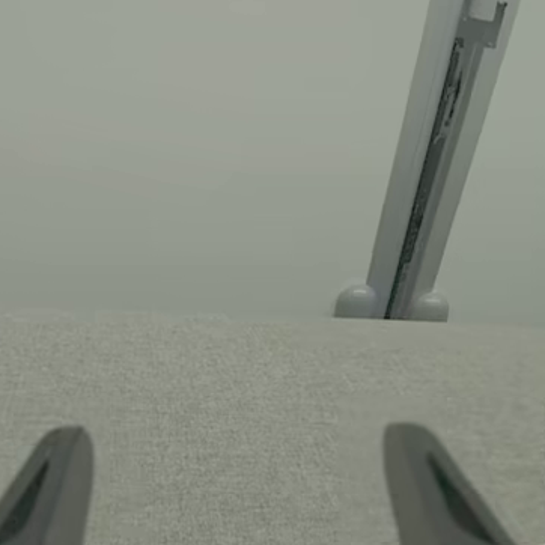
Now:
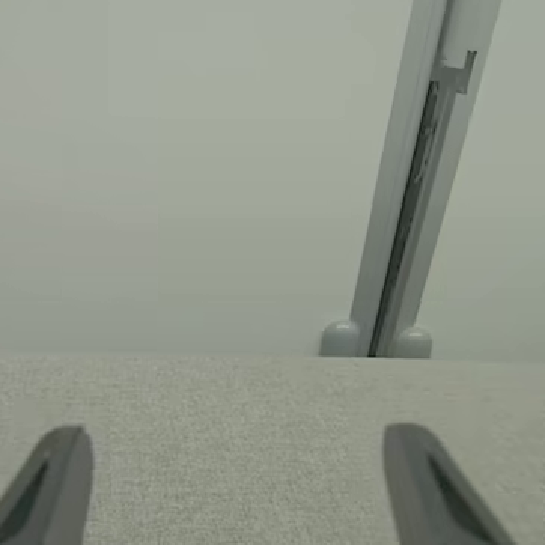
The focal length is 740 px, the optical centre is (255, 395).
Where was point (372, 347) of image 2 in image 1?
[389, 310]
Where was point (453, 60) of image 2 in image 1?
[482, 13]
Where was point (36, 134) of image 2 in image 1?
[45, 83]
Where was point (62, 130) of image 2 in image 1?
[72, 79]
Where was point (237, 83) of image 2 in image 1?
[255, 32]
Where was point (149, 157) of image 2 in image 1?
[162, 109]
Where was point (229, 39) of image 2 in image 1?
out of view
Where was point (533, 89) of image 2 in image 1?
out of view
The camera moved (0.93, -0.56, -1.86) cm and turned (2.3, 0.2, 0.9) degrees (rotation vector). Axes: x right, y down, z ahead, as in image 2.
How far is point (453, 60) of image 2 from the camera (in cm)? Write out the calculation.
Same point in image 1: (482, 13)
Lens distortion: too large to triangulate
Depth ≈ 63.7 cm
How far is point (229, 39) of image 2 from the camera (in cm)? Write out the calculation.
Same point in image 1: out of view, so can't triangulate
Depth ≈ 60.8 cm
